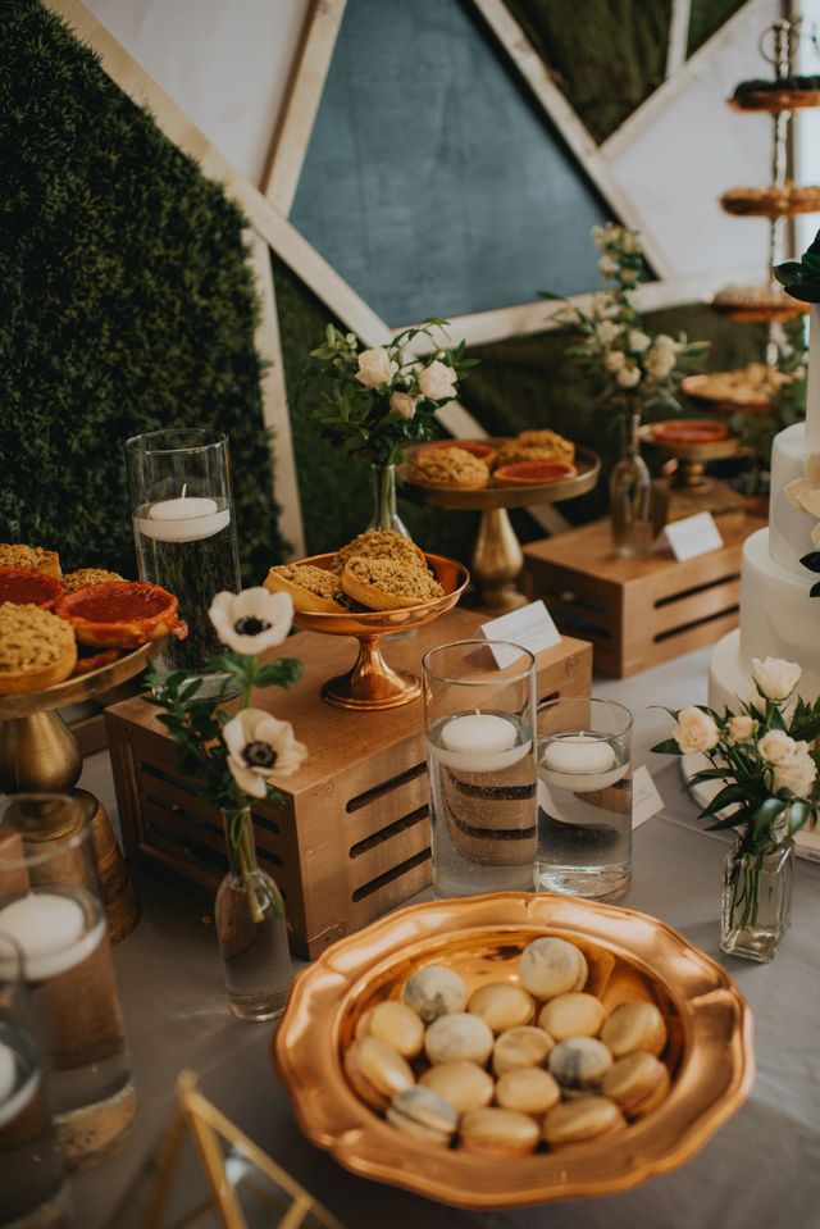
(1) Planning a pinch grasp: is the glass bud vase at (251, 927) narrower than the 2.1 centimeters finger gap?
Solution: no
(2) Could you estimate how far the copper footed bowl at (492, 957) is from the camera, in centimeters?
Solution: ~126.4 centimeters
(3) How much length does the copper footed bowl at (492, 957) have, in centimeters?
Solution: ~31.4 centimeters
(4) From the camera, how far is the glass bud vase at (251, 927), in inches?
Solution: ~50.6 inches
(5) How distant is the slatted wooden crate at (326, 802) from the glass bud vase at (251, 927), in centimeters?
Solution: ~13.3 centimeters
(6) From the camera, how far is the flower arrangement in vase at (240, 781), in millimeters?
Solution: ~1184 millimeters
